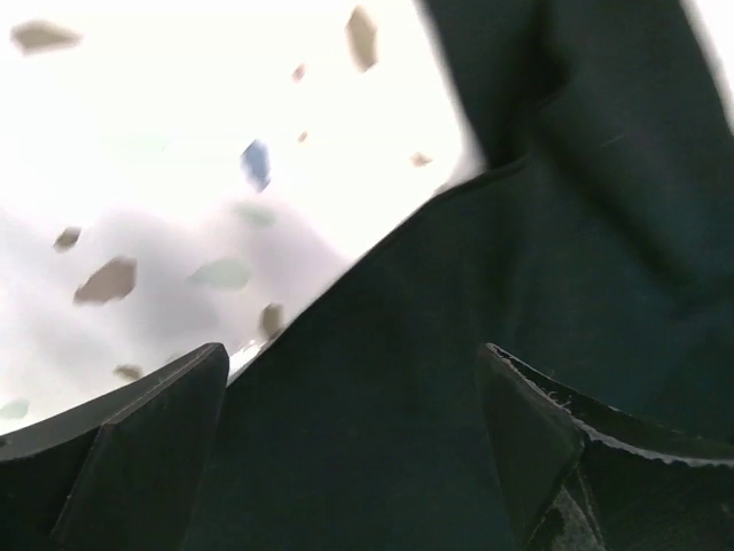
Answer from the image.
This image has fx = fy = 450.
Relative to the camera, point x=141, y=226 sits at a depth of 0.144 metres.
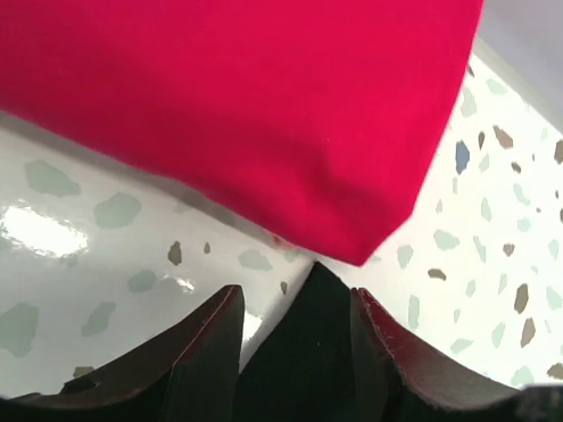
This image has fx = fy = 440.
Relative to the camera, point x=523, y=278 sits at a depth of 0.283 metres.
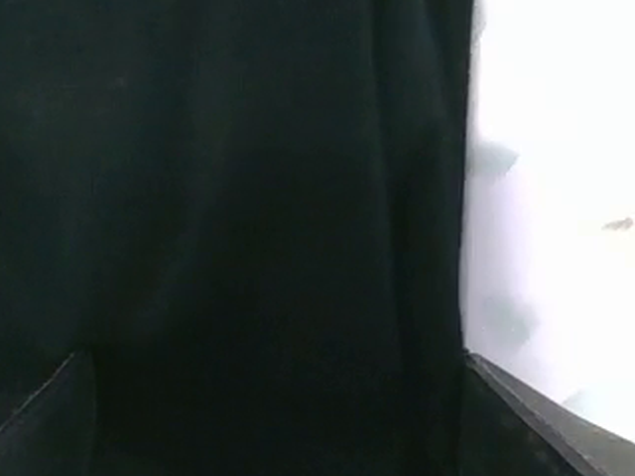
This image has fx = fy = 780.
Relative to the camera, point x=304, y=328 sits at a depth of 0.140 metres.
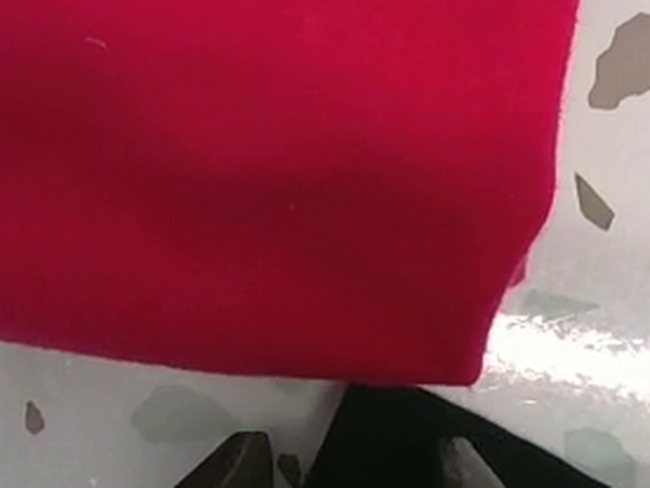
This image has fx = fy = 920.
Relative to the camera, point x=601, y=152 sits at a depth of 0.157 metres.
